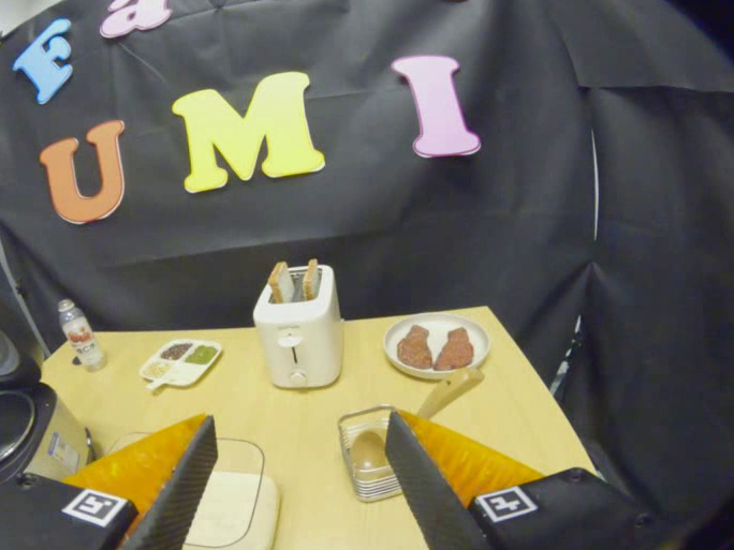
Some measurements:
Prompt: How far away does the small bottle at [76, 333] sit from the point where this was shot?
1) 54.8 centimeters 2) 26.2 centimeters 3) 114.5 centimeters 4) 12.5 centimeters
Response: 1

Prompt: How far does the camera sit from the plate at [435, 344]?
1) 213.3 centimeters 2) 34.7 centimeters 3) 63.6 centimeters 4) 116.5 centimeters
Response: 3

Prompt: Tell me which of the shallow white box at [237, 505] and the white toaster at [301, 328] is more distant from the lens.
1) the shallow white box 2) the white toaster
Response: 2

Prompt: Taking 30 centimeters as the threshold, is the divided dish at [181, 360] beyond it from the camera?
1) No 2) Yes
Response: 2

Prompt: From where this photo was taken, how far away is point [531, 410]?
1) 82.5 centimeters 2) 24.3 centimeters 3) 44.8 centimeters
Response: 3

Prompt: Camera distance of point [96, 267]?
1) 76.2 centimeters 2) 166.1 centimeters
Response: 1

